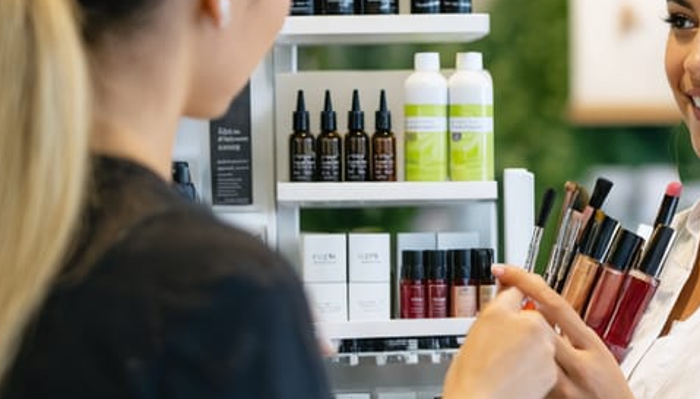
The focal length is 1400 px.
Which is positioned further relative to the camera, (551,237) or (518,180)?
(551,237)

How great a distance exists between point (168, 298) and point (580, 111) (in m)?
3.10

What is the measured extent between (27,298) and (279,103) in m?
1.26

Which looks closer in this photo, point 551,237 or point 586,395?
point 586,395

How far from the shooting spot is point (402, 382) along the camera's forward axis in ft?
6.50

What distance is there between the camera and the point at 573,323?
1.26m

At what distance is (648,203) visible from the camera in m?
3.71

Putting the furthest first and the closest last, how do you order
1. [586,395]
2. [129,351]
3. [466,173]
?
1. [466,173]
2. [586,395]
3. [129,351]

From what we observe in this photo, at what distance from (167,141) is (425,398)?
1.21 meters

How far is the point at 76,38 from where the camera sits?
0.74 m

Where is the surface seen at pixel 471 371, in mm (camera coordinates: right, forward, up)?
(95, 1103, -135)

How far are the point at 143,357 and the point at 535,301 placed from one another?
2.05ft

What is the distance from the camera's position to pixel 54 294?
2.35ft

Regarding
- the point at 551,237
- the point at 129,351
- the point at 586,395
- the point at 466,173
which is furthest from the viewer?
the point at 551,237

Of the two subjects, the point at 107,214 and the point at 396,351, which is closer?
the point at 107,214

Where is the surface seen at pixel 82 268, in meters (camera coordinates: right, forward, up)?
(-0.13, 0.71, -0.03)

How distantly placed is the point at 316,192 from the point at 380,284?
0.53 feet

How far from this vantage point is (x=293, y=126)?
191 cm

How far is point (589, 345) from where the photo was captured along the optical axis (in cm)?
126

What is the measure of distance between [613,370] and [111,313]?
0.67m

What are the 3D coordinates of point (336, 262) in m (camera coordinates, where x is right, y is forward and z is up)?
(-0.02, 1.89, -0.08)

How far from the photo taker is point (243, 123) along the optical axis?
1.96m

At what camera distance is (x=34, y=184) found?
719mm
